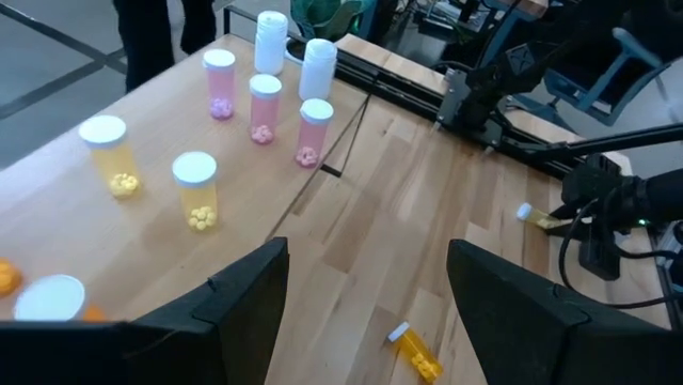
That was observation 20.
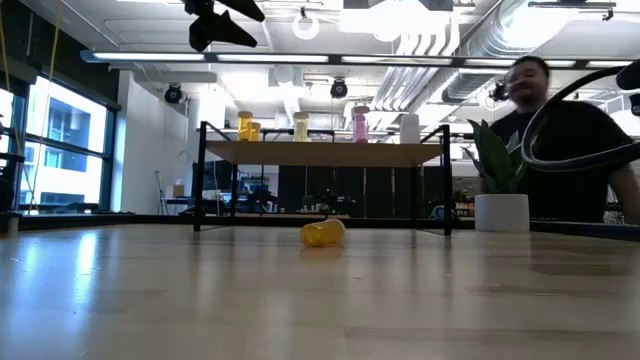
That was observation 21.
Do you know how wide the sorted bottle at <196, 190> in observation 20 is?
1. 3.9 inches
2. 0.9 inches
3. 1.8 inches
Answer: 2.
